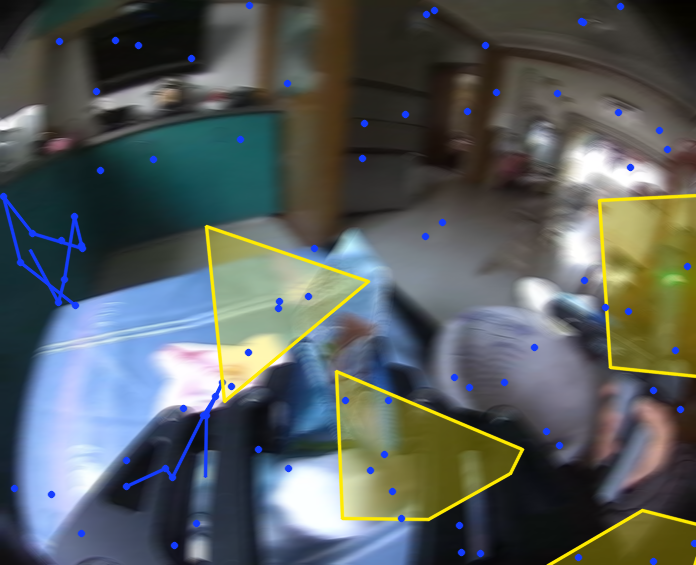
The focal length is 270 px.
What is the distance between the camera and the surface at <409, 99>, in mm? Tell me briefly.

The depth of the surface at <409, 99> is 1550 millimetres.

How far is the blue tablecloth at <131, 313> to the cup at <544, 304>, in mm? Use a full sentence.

Between the blue tablecloth at <131, 313> and the cup at <544, 304>, the distance is 517 millimetres.

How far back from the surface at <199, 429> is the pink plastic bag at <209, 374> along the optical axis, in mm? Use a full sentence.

The camera's distance to the pink plastic bag at <209, 374> is greater than its distance to the surface at <199, 429> by 136 millimetres.

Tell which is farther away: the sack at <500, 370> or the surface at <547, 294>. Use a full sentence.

Measured from the camera, the farther of the sack at <500, 370> and the surface at <547, 294> is the sack at <500, 370>.

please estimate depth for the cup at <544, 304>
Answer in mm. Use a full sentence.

From the viewpoint of this photo, the cup at <544, 304> is 205 millimetres away.

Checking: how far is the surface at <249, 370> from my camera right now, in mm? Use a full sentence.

The range from the camera to the surface at <249, 370> is 214 millimetres.

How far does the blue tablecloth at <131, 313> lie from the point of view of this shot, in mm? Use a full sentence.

The blue tablecloth at <131, 313> appears at a camera distance of 304 millimetres.

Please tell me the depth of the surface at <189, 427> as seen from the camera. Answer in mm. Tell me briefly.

The surface at <189, 427> is at a depth of 63 millimetres.

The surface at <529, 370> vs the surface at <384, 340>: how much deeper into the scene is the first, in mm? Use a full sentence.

The camera's distance to the surface at <529, 370> is greater than its distance to the surface at <384, 340> by 74 millimetres.

